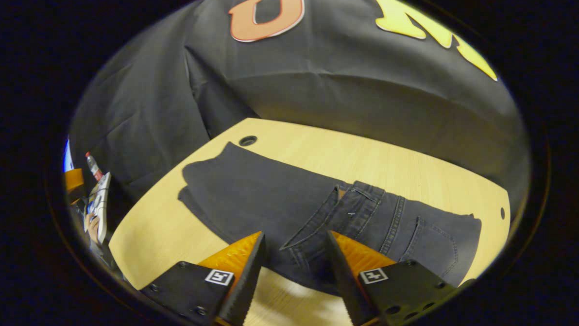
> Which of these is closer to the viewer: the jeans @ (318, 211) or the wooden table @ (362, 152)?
The jeans.
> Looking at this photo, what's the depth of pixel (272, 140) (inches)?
Approximately 17.9 inches.
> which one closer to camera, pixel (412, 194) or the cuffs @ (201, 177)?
Pixel (412, 194).
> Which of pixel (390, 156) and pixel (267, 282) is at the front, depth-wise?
Pixel (267, 282).
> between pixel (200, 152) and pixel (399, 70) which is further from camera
Pixel (200, 152).
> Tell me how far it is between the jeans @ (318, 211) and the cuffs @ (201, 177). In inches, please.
Approximately 10.1 inches.
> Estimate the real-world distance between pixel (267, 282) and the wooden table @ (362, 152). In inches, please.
Approximately 14.5 inches.
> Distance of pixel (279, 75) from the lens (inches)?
Approximately 16.5 inches.
